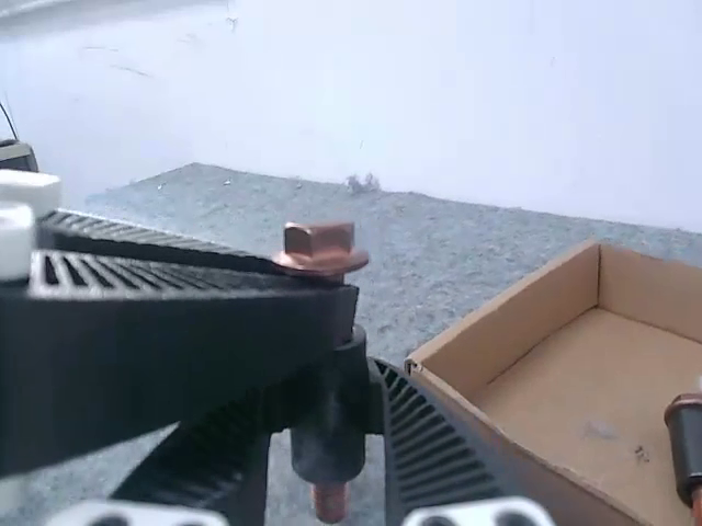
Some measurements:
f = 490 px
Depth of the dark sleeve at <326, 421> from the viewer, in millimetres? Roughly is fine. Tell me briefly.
Depth: 113 millimetres.
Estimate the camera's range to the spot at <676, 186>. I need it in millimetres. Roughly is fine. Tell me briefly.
361 millimetres.
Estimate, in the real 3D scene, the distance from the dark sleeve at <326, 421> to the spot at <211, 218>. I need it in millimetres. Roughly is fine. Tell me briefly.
Roughly 406 millimetres.
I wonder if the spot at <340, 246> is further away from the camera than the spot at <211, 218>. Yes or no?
No
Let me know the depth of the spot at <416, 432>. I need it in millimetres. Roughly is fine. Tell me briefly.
The spot at <416, 432> sits about 94 millimetres away.
